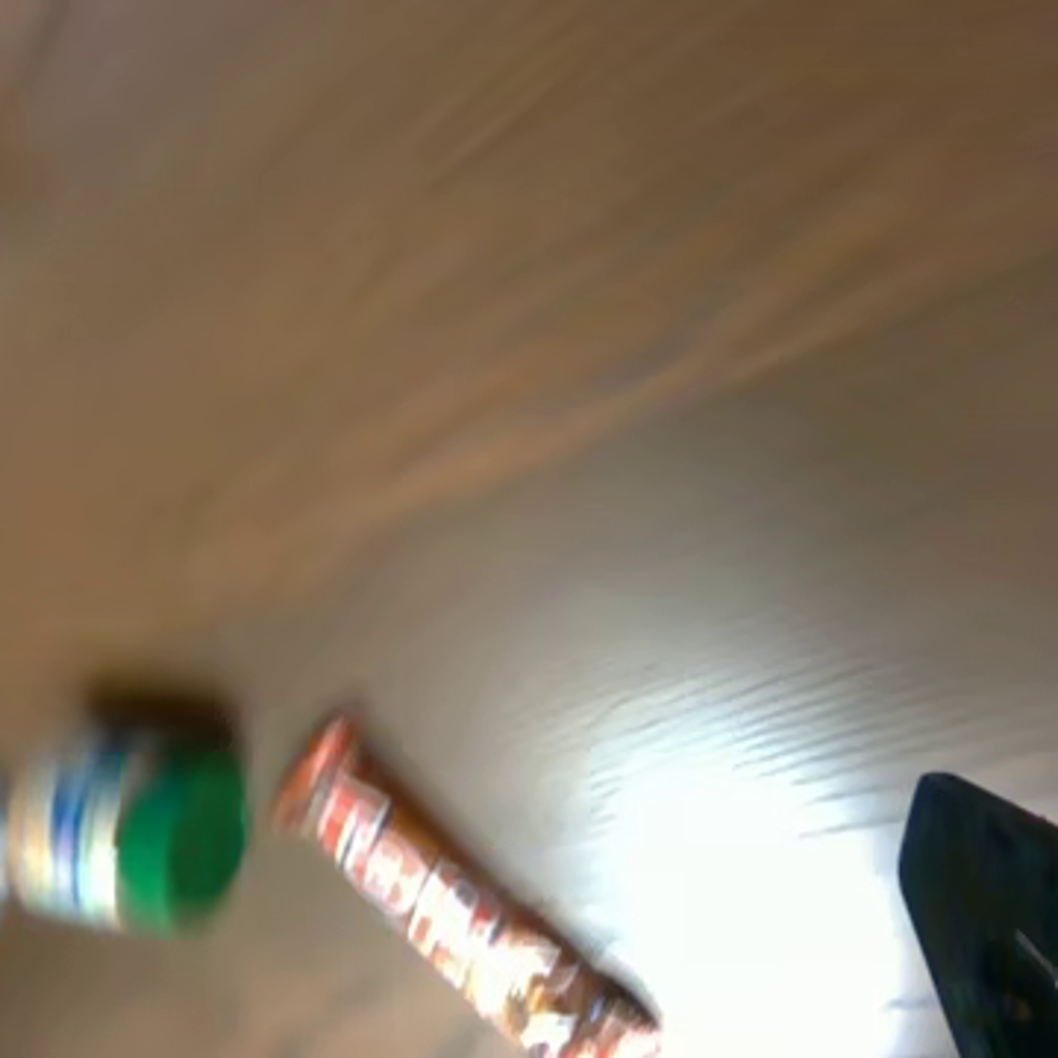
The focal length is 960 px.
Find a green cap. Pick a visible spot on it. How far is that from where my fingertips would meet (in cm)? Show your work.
Where the fingertips would meet: at (392, 875), depth ≈ 9.5 cm
Green cap: at (183, 833), depth ≈ 39.7 cm
Forward = object depth − fingertip depth = 39.7 − 9.5 = 30.2 cm
Right of the fingertips ≈ -8.7 cm
Down from the fingertips ≈ 9.4 cm
Straight-line distance = √(forward² + right² + down²) = √(30.2² + (-8.7)² + 9.4²) = 32.8 cm
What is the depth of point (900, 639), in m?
0.317
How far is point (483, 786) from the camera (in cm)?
38.7
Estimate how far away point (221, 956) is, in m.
0.459
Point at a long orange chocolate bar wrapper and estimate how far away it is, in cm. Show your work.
Location: (504, 956)
Edge pixels: (426, 957), (496, 886)
Size in pixels = √((496 − 426)² + (957 − 886)²) = 100 px
True size ≈ 4.0 cm
Depth = focal length × true size ÷ size in pixels = 960 × 4.0 ÷ 100 = 38.4 cm
